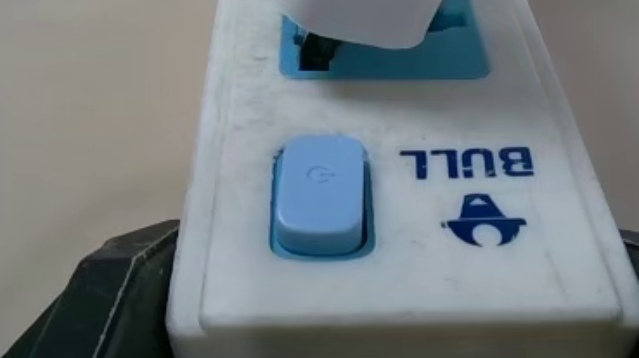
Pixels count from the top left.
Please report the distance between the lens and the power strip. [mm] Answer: 78 millimeters
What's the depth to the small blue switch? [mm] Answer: 83 millimeters
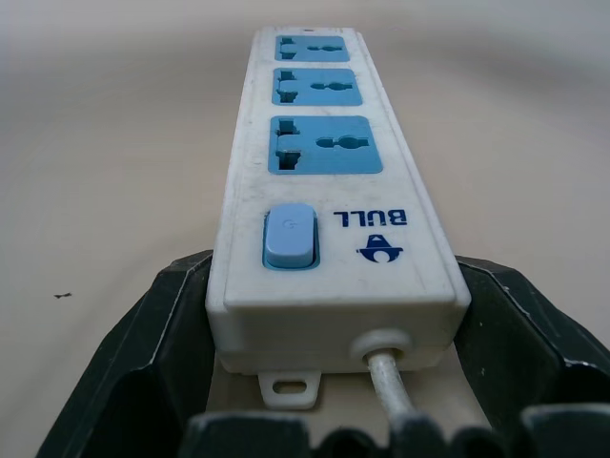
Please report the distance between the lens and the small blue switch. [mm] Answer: 80 millimeters
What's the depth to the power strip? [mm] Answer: 76 millimeters
